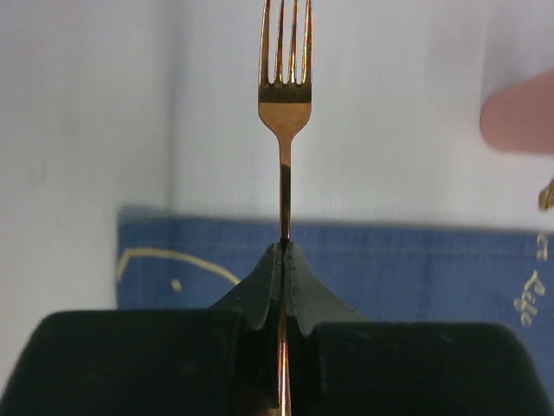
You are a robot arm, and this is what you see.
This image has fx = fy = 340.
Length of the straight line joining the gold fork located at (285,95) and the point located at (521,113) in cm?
Roughly 21.3 centimeters.
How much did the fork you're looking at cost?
I can't tell what the fork cost just from looking at it.
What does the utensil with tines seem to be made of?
Shiny metal
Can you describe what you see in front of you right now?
A shiny copper-gold fork stands out in the middle of the view, with its tines pointing to the top and its handle running down between my dark gripper fingers. Behind it is a pale surface with a blue cloth-like piece that has light markings on it. Part of a pink object shows at the right edge, with a bit of something gold-coloured below it.
